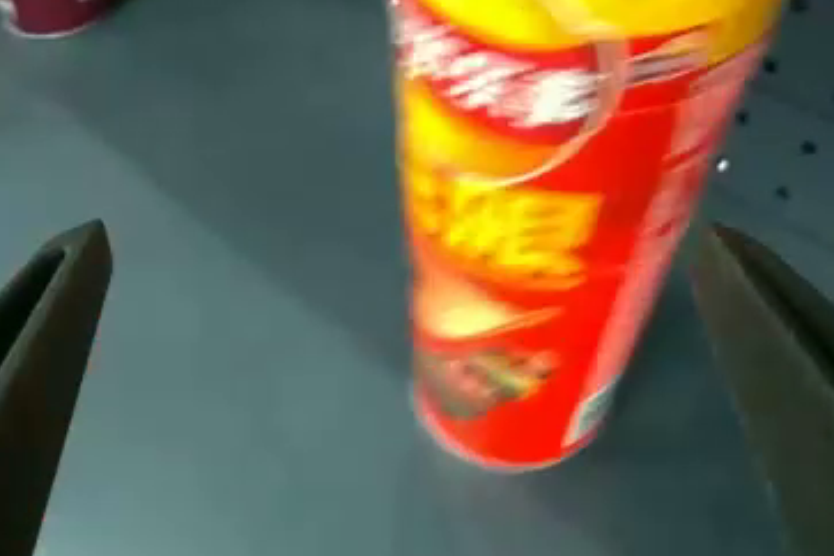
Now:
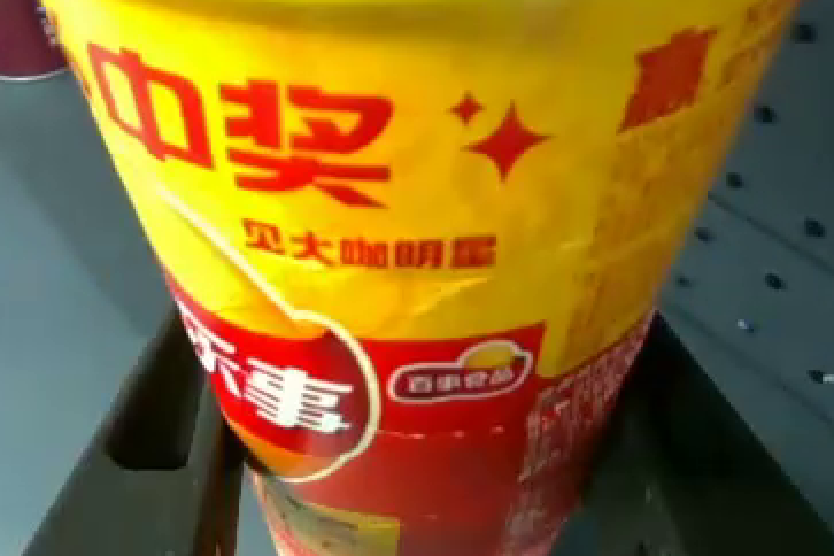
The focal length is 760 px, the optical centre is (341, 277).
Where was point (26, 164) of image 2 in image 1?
[90, 116]
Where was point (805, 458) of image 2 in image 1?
out of view
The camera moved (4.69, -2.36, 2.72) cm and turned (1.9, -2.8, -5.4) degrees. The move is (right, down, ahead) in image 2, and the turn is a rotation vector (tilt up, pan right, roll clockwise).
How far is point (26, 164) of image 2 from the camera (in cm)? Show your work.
In image 1: (90, 116)
Lens distortion: small
Corrected for the turn = (90, 116) rotated by (-1.9, 2.8, 5.4) degrees = (147, 124)
Shift in x = 147 - 26 = 121 px
Pixels from centre = 147 - 341 = -194 px
Depth = (focal length * move right - pixels from centre * move ahead) / shift = (760 * 4.69 - (-194) * 2.72) / 121 = (3564.4 - (-527.68)) / 121 = 4092.08 / 121 = 33.8 cm
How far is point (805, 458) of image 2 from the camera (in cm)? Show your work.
In image 1: out of view, so can't triangulate
Depth: about 23.7 cm
